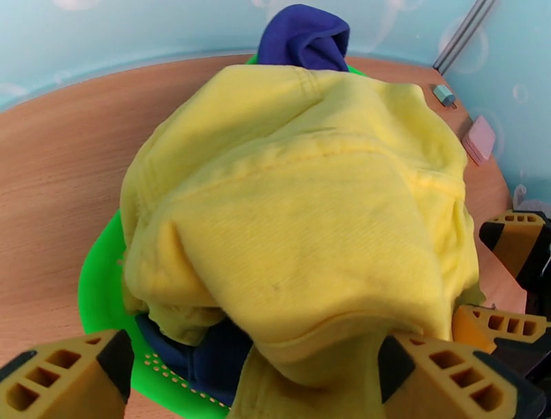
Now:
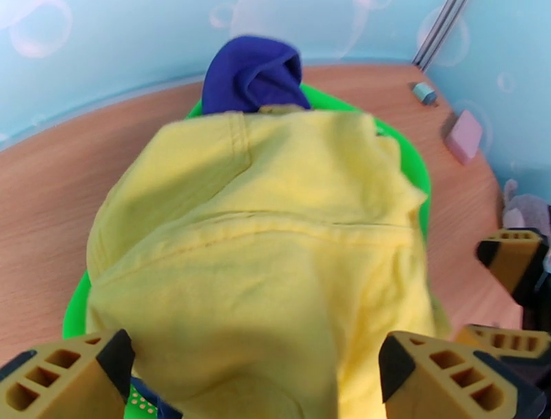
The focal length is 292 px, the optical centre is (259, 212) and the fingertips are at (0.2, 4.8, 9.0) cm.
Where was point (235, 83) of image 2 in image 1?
[287, 47]
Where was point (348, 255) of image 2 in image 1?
[423, 195]
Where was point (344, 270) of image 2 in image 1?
[421, 207]
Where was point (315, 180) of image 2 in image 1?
[382, 126]
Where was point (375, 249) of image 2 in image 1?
[442, 194]
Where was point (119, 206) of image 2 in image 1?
[176, 133]
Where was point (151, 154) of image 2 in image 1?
[214, 87]
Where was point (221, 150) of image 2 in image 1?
[290, 89]
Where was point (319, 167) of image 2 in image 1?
[385, 117]
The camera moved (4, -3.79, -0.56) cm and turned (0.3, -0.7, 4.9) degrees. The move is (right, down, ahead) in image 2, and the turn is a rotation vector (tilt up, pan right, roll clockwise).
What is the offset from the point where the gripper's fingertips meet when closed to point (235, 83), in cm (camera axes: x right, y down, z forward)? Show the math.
Same point in image 1: (287, 47)
Lens distortion: too large to triangulate
Estimated depth ≈ 24.3 cm
Right of the camera ≈ -2.2 cm
Down from the camera ≈ -11.7 cm
From the fingertips = (right, down, depth) − fingertips = (-2.2, -11.7, 24.3) − (0.2, 4.8, 9.0) = (-2.4, -16.5, 15.3) cm
Would closing now pinch that exact spot? no
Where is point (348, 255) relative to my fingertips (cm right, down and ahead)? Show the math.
Same point in image 1: (423, 195)
Lens distortion: too large to triangulate
Estimated depth ≈ 13.8 cm
Right of the camera ≈ 4.5 cm
Down from the camera ≈ 2.1 cm
From the fingertips = (right, down, depth) − fingertips = (4.5, 2.1, 13.8) − (0.2, 4.8, 9.0) = (4.3, -2.7, 4.8) cm
Would closing now pinch that exact spot? no
